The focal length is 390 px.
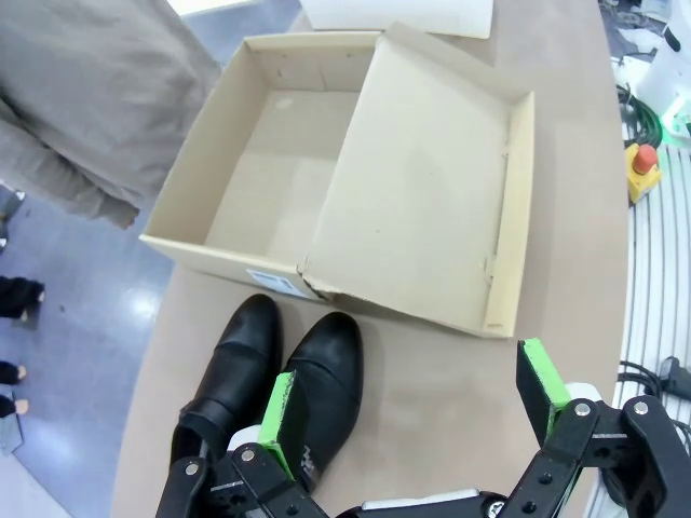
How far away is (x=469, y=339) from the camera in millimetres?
417

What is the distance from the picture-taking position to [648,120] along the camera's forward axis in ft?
1.726

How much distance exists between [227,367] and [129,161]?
17.18 inches

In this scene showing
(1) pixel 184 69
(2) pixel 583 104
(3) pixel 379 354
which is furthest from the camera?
(1) pixel 184 69

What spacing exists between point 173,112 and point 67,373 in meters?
1.730

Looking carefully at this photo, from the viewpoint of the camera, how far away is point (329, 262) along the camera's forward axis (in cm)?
35.7

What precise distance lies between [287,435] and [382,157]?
1.122 ft

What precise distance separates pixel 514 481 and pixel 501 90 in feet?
1.628

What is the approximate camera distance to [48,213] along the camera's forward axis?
2037 millimetres

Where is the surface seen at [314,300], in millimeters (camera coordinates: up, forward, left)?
(-42, 468, 39)

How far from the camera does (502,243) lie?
43.2 cm

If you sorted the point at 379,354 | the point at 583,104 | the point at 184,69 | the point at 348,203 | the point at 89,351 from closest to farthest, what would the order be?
the point at 348,203 < the point at 379,354 < the point at 583,104 < the point at 184,69 < the point at 89,351

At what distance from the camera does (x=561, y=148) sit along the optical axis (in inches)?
18.30

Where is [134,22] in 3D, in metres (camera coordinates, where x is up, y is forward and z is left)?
(0.385, 0.468, 0.336)

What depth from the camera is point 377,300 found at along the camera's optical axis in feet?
1.186

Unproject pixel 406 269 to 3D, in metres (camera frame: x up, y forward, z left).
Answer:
(-0.004, 0.383, -0.059)

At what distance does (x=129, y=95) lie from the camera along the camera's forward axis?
20.64 inches

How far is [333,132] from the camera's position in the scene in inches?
21.50

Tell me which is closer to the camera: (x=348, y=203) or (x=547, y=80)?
(x=348, y=203)

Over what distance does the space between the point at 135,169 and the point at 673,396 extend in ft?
3.193

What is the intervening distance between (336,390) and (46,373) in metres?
2.130

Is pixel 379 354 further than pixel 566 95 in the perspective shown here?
No

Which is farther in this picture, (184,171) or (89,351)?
(89,351)
